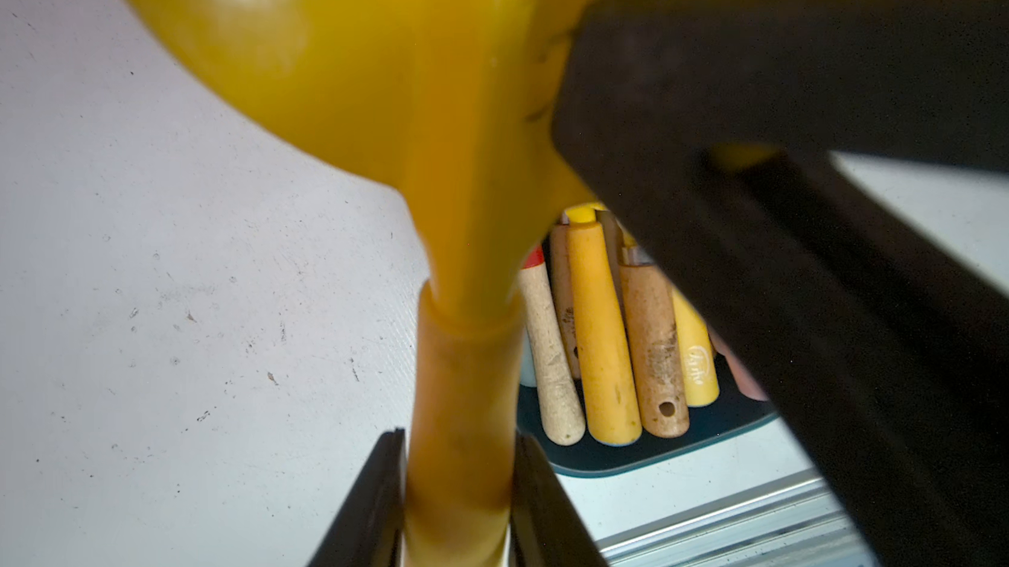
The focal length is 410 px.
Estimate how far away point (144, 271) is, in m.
0.248
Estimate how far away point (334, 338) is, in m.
0.264
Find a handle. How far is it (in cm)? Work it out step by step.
Pixel: (649, 310)
Opposite edges: (642, 265), (667, 437)
Size in the image = √((667 − 642)² + (437 − 265)²) = 174 px
True size ≈ 7.8 cm
Distance = focal length × true size ÷ size in the image = 410 × 7.8 ÷ 174 = 18.4 cm
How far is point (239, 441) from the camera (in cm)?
28.9
